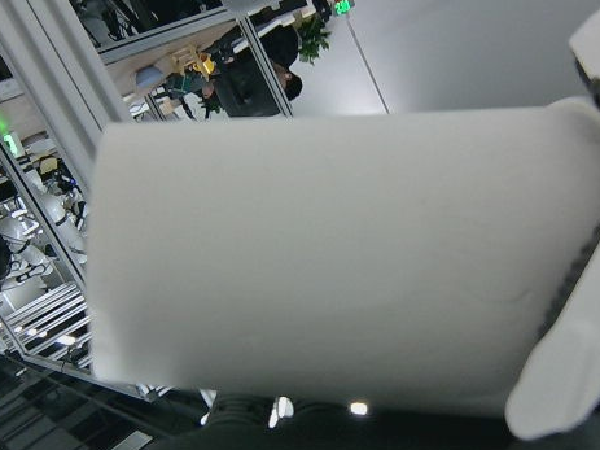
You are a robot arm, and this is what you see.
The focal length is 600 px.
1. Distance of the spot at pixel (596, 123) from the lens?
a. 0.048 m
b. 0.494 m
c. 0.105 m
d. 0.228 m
c.
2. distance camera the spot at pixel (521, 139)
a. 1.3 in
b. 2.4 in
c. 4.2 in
c.
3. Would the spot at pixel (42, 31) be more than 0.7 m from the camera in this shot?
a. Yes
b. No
b.
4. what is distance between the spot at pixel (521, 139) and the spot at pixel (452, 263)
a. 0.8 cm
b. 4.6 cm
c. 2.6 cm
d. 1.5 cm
c.
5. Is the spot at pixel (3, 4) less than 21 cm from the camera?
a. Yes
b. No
b.
